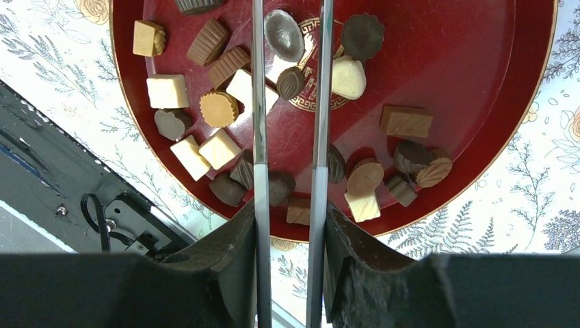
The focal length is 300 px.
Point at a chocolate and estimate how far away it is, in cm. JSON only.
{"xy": [228, 190], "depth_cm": 25.4}
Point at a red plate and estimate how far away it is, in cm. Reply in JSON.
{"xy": [457, 64], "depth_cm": 22.1}
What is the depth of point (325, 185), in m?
0.114
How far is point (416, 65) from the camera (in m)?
0.224
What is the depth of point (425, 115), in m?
0.223
